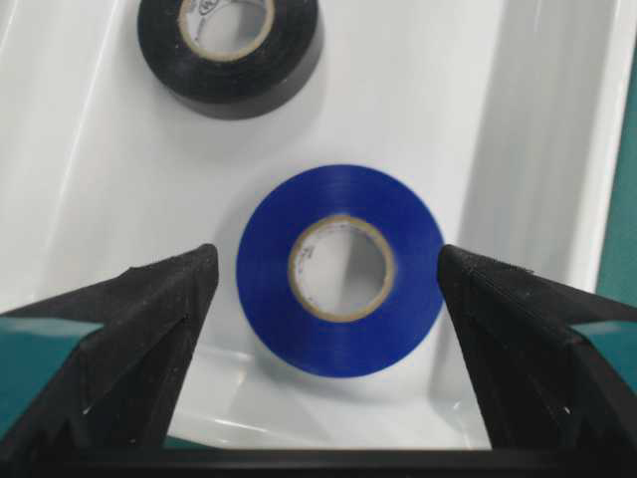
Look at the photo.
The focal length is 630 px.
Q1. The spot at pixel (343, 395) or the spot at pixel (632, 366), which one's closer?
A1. the spot at pixel (632, 366)

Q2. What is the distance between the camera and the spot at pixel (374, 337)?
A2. 218 mm

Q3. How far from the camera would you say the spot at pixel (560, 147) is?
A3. 215 mm

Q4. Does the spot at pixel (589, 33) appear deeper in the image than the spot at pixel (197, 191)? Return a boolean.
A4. false

